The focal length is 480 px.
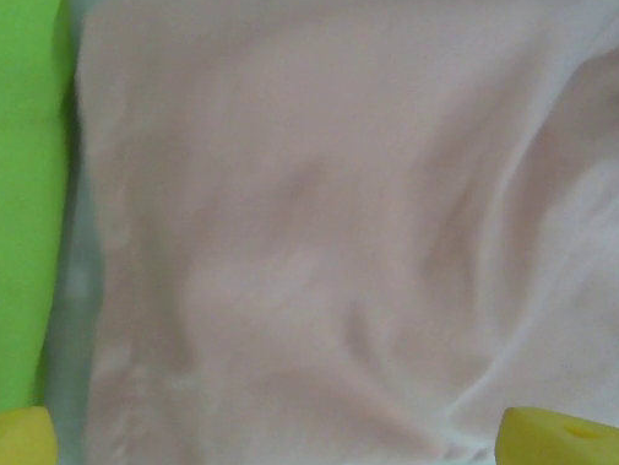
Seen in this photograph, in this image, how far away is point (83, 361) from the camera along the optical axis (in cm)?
20.2

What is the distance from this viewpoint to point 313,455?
239 millimetres

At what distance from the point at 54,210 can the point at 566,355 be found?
0.971 ft

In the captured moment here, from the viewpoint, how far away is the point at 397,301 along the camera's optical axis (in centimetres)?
25.2

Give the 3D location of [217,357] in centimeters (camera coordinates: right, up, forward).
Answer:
(-4.4, -5.9, 22.3)

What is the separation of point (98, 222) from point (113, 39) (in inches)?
3.26

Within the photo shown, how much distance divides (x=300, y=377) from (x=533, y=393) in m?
0.15

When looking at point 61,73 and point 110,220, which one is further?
point 110,220

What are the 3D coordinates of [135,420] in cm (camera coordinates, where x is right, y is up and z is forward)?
(-7.9, -8.5, 20.8)

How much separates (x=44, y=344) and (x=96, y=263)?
1.60 inches

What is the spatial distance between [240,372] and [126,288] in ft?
0.22

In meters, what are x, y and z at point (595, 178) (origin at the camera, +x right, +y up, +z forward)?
(0.178, 0.033, 0.314)

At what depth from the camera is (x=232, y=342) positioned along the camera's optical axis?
226 millimetres

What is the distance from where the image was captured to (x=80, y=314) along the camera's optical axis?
0.20 metres

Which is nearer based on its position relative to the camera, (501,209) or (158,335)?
(158,335)

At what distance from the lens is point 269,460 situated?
0.757 feet

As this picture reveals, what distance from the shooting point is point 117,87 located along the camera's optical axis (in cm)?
21.1

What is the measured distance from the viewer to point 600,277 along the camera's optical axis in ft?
1.03

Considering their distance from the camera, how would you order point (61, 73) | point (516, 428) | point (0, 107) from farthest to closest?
point (61, 73), point (0, 107), point (516, 428)

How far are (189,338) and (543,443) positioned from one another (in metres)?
0.17

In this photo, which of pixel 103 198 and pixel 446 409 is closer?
pixel 103 198

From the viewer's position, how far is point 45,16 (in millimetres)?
161

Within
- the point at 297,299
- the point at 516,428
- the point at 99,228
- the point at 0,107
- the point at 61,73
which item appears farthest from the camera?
the point at 297,299
